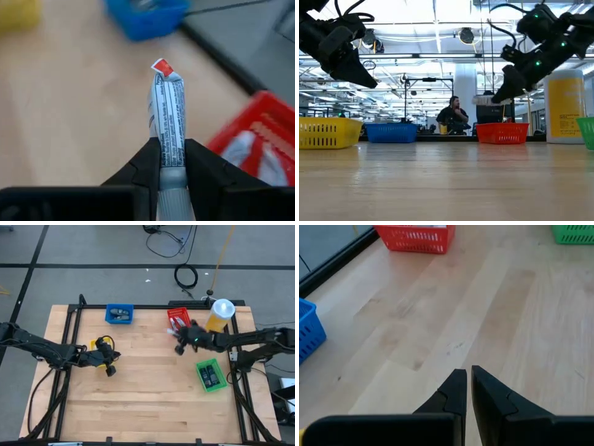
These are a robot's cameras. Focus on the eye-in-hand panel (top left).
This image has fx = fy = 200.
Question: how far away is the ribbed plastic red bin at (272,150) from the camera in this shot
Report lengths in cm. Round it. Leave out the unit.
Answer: 24

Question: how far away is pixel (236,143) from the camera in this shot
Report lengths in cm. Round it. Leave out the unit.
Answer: 21

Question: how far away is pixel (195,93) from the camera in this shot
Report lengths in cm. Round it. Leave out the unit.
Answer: 30

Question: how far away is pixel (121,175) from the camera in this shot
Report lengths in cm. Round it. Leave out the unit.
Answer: 7

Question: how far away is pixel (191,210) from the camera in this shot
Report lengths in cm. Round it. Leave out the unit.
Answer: 9

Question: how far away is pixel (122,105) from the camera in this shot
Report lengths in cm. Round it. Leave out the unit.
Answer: 27

